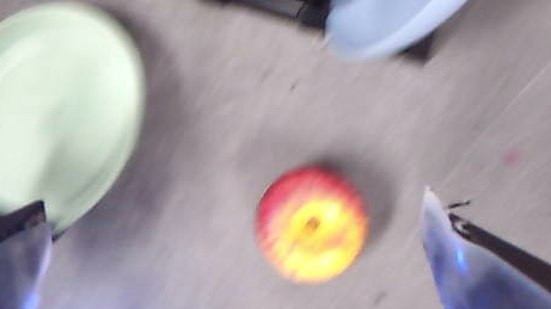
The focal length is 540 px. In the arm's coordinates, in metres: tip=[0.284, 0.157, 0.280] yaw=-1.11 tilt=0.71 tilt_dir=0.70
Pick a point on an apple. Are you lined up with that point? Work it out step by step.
Apple: pixel (312, 223)
Going straight down, the gripper lands at: (310, 262)
Offset right in the image ~ 0.006 m
Offset up in the image ~ 0.021 m
Image right, in the arm's axes = (cos(yaw), sin(yaw)) = (cos(-1.11), sin(-1.11)) = (0.445, -0.896)
Image up, in the arm's axes = (-sin(yaw), cos(yaw)) = (0.896, 0.445)
Move = offset right * image right + offset up * image up = 0.006 * (0.445, -0.896) + 0.021 * (0.896, 0.445) = (0.021, 0.004) m
Target = tip + move = (0.284, 0.157) + (0.021, 0.004) = (0.305, 0.161) m
Distance to move = sqrt(0.021**2 + 0.004**2) = 0.021 m
Lined up (within 0.02 m)? 0.021 >= 0.02, so no
